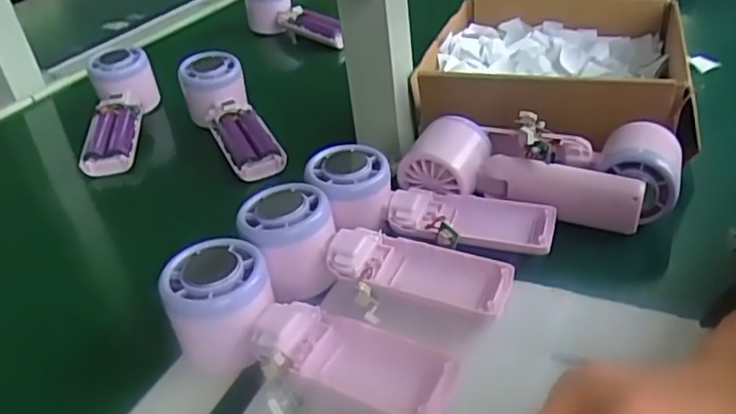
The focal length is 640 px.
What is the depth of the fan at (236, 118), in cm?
58.5
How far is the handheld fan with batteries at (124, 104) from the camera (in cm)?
61.2
